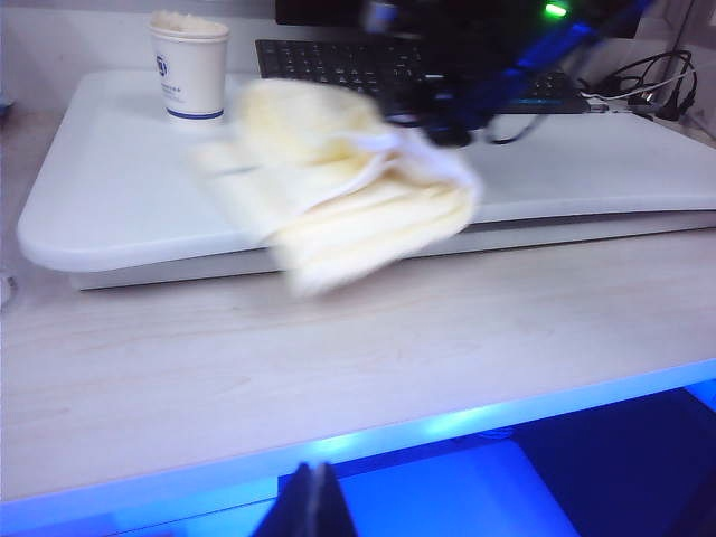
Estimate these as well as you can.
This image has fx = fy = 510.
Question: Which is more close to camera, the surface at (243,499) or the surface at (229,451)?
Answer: The surface at (229,451).

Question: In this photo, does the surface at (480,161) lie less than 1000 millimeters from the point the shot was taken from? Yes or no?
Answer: Yes.

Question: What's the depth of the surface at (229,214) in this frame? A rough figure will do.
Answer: 362 millimeters.

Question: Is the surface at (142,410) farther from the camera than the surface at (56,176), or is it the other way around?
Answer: The surface at (56,176).

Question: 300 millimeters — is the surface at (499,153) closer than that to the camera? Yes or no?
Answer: No.

